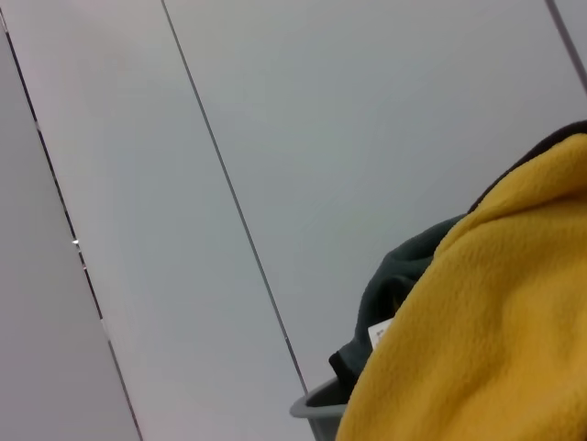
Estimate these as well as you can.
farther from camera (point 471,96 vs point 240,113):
point 240,113
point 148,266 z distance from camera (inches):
31
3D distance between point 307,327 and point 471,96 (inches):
12
